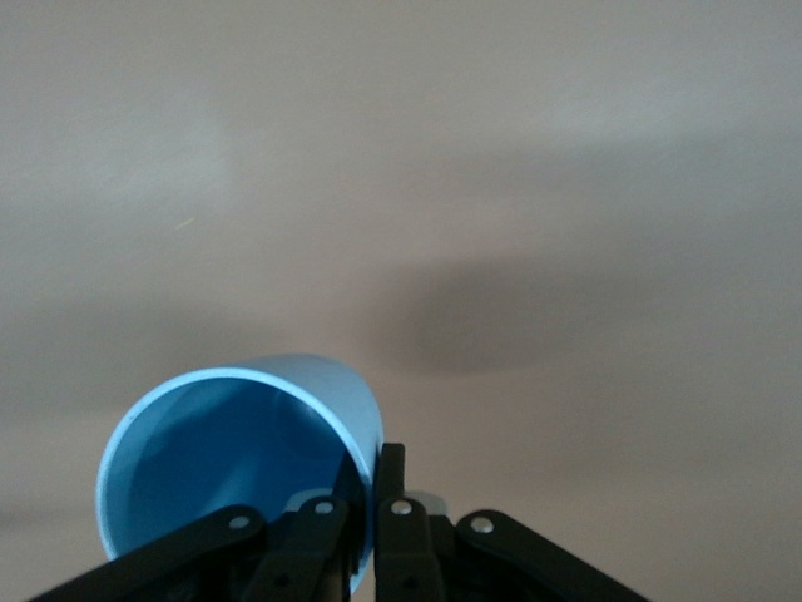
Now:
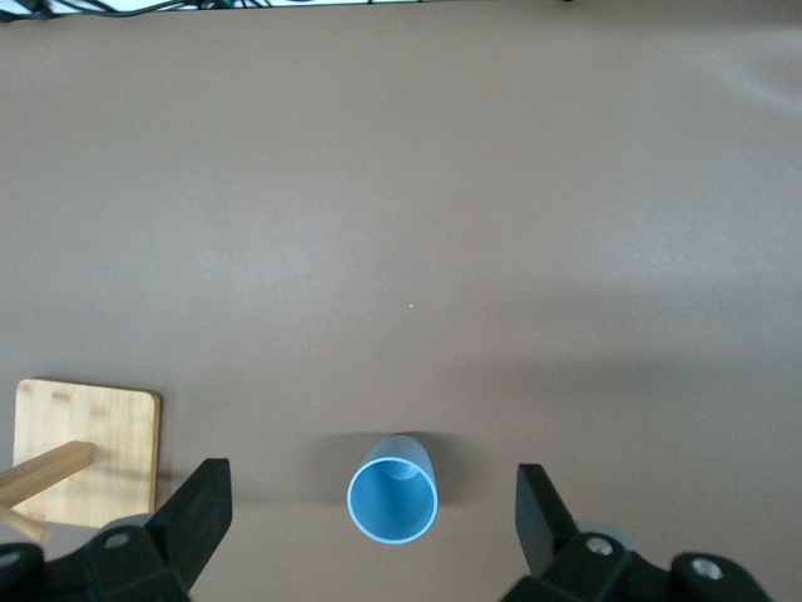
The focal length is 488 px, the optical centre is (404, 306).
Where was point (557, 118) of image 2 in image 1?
out of view
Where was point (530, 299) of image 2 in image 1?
[372, 197]
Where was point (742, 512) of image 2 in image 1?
[671, 462]
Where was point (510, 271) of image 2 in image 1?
[336, 154]
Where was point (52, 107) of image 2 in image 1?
out of view
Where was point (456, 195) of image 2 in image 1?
[228, 23]
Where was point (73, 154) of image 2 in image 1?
out of view
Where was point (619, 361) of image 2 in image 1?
[512, 283]
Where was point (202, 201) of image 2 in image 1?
out of view
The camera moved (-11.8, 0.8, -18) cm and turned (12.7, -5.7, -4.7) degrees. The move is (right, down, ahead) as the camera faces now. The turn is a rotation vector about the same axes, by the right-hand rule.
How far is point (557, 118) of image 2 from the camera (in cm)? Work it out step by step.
Match in image 1: out of view, so can't triangulate
Depth by eye ≈ 50.1 cm
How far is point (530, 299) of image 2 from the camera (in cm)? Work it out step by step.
Match in image 1: (372, 197)
Lens distortion: small
Without the rotation = (372, 197) rotated by (-12.7, 5.7, 4.7) degrees = (425, 307)
Disparity in x = 425 - 530 = -105 px
Pixels from centre = 425 - 404 = 21 px
Depth = (focal length × move right - pixels from centre × move ahead) / disparity = (488 × (-11.8) - 21 × (-18)) / (-105) = (-5758.4 - (-378)) / (-105) = -5380.4 / (-105) = 51.2 cm
